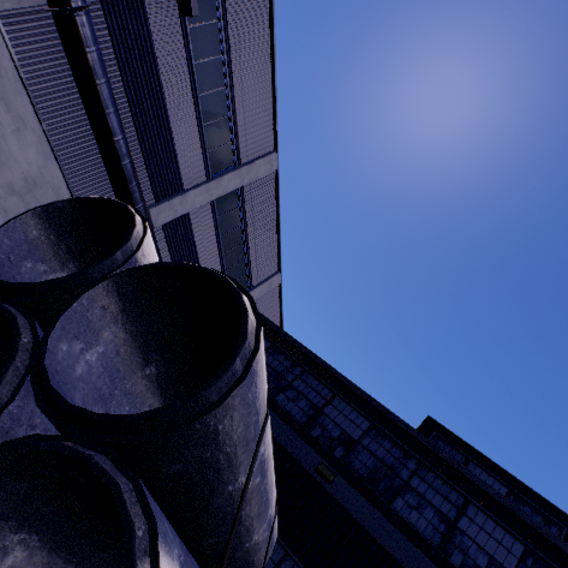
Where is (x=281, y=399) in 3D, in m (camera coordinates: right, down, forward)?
(-0.11, 3.34, 11.10)

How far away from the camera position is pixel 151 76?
44.1ft

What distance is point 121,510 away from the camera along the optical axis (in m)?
2.30

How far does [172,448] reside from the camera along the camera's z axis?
115 inches

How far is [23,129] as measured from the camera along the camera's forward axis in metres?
11.3

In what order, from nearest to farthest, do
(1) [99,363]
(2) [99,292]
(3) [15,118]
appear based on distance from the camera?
(2) [99,292], (1) [99,363], (3) [15,118]

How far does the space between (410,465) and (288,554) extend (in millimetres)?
3598

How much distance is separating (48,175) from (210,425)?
12876 mm

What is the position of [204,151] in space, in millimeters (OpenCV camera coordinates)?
(-3505, -5745, 16565)

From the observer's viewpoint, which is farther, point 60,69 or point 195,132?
point 195,132

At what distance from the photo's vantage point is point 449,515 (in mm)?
8931

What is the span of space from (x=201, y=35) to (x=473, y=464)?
17.7 metres

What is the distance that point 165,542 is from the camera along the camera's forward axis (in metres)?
2.45

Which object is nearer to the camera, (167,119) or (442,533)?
(442,533)

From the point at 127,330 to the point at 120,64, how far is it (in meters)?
11.9

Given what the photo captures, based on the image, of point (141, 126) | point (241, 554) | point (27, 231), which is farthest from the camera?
point (141, 126)

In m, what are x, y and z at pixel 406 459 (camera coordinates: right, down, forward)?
(3.04, 4.41, 9.86)

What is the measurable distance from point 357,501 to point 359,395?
2750mm

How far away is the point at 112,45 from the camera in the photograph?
12074 millimetres

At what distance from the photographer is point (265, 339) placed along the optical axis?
12.7 m

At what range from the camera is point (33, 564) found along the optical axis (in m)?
3.50

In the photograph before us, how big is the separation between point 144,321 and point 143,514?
8.13 ft

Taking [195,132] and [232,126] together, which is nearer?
[195,132]
